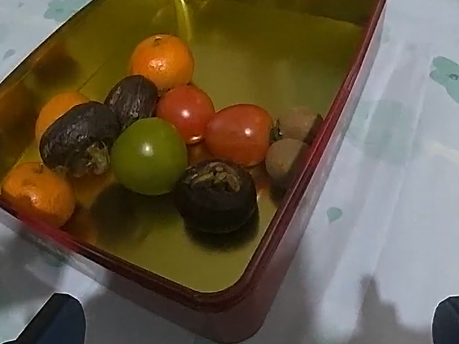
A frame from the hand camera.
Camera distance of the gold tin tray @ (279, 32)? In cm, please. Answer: 28.5 centimetres
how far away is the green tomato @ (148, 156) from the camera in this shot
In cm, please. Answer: 18.4 centimetres
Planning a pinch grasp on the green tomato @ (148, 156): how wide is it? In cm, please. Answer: 3.5 centimetres
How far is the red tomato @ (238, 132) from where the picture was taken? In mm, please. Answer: 195 millimetres
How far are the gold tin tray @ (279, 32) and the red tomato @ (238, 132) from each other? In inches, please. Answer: 4.9 inches
